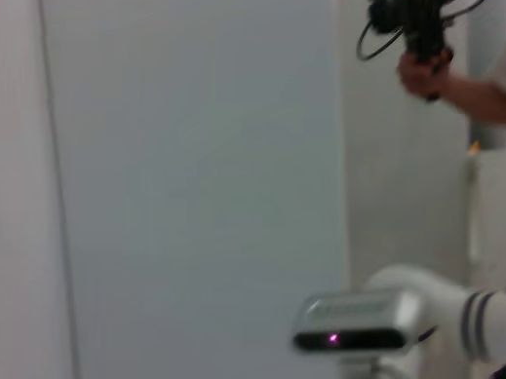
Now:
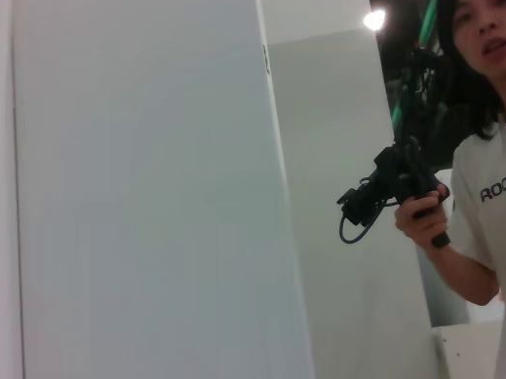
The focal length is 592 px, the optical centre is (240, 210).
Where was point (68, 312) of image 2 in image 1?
[101, 155]
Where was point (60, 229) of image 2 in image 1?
[88, 66]
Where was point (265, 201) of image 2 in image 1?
[309, 44]
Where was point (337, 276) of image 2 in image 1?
[376, 96]
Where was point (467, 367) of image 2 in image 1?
[497, 193]
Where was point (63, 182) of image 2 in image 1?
[87, 12]
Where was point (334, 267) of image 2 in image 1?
[374, 86]
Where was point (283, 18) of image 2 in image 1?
out of view
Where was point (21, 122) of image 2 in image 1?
out of view
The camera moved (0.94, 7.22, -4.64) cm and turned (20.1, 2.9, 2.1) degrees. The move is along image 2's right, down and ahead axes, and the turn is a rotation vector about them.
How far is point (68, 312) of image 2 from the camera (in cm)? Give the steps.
Same point in image 1: (101, 155)
Lens distortion: small
Corrected for the turn = (101, 155) rotated by (-20.1, -2.9, -2.1) degrees = (66, 373)
Parallax in y = 373 − 312 = 61 px
Pixels from centre = 373 − 210 = 163 px
Depth = (focal length × move down − pixels from centre × move ahead) ÷ parallax = (592 × 7.22 − 163 × (-4.64)) ÷ 61 = (4274.24 − (-756.32)) ÷ 61 = 5030.56 ÷ 61 = 82.5 cm
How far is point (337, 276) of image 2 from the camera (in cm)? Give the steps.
Same point in image 1: (376, 96)
Lens distortion: small
Corrected for the turn = (376, 96) rotated by (-20.1, -2.9, -2.1) degrees = (343, 302)
Parallax in y = 302 − 276 = 26 px
Pixels from centre = 302 − 210 = 92 px
Depth = (focal length × move down − pixels from centre × move ahead) ÷ parallax = (592 × 7.22 − 92 × (-4.64)) ÷ 26 = (4274.24 − (-426.88)) ÷ 26 = 4701.12 ÷ 26 = 180.8 cm
